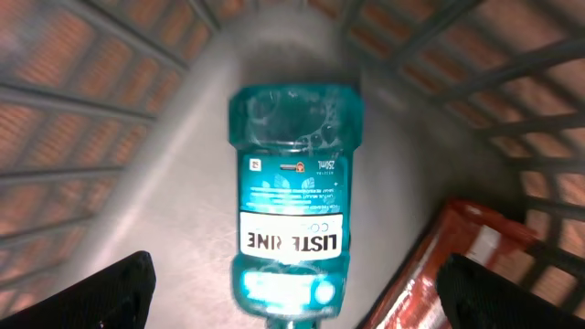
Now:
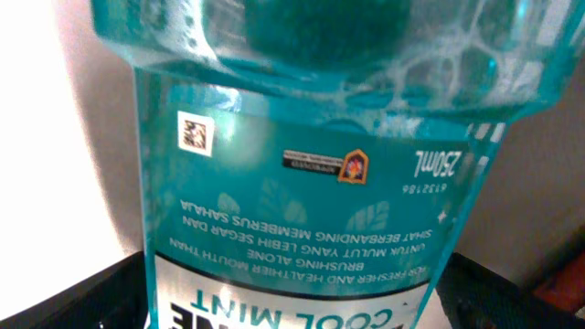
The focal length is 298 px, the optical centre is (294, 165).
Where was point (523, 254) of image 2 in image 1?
[412, 219]
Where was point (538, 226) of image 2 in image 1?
[413, 203]
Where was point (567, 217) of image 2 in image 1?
[424, 196]
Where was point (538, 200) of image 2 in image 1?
[407, 189]
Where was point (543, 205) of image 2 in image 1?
[410, 191]
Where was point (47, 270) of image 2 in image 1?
[181, 253]
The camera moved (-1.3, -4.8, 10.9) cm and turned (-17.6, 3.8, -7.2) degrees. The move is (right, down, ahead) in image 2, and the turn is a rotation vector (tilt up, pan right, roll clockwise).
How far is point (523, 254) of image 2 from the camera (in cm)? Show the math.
Same point in image 1: (412, 219)
Lens distortion: small
With the camera's turn undone = (412, 219) rotated by (17.6, -3.8, 7.2) degrees = (386, 139)
Disparity in x = 386 - 523 = -137 px
Pixels from centre = 386 - 294 = 92 px
Depth = (focal length * move right - pixels from centre * move ahead) / disparity = (298 * (-1.3) - 92 * 10.9) / (-137) = (-387.4 - 1002.8) / (-137) = -1390.2 / (-137) = 10.1 cm
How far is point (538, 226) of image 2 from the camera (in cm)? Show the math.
Same point in image 1: (413, 203)
Lens distortion: small
With the camera's turn undone = (413, 203) rotated by (17.6, -3.8, 7.2) degrees = (391, 124)
Disparity in x = 391 - 538 = -147 px
Pixels from centre = 391 - 294 = 97 px
Depth = (focal length * move right - pixels from centre * move ahead) / disparity = (298 * (-1.3) - 97 * 10.9) / (-147) = (-387.4 - 1057.3) / (-147) = -1444.7 / (-147) = 9.8 cm
